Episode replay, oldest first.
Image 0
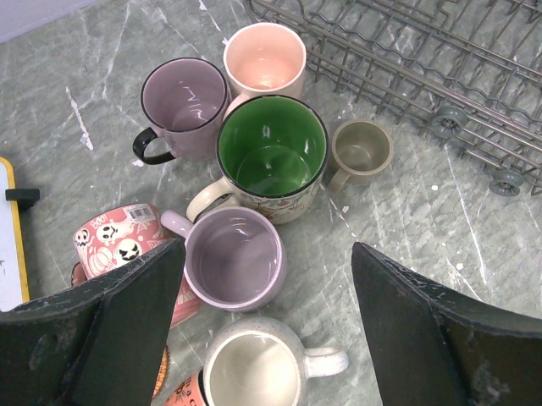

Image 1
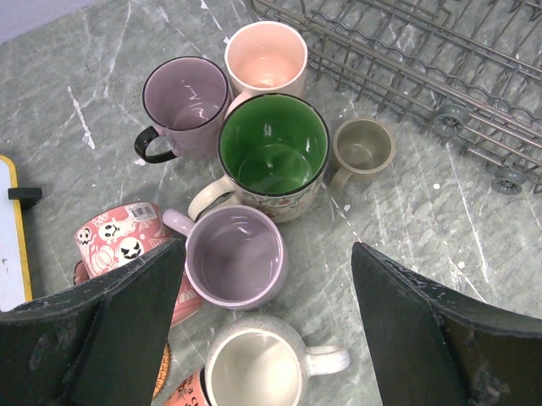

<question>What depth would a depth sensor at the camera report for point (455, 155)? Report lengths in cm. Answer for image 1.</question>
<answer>40.6 centimeters.</answer>
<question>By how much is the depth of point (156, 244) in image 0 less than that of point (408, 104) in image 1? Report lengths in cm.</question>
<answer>8.3 centimeters.</answer>
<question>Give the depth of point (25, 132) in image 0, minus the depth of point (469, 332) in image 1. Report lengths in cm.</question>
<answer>36.1 centimeters.</answer>
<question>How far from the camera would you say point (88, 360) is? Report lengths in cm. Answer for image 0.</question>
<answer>7.4 centimeters.</answer>
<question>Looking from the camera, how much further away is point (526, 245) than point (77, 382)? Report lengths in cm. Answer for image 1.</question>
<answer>30.4 centimeters.</answer>
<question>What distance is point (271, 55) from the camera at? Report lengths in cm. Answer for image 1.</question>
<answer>38.2 centimeters.</answer>
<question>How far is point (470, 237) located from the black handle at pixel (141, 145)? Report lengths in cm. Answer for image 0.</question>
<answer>37.8 centimeters.</answer>
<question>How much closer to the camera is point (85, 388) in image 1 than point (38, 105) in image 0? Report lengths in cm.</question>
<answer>36.3 centimeters.</answer>
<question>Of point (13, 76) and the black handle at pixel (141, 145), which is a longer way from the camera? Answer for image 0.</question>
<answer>Point (13, 76).</answer>
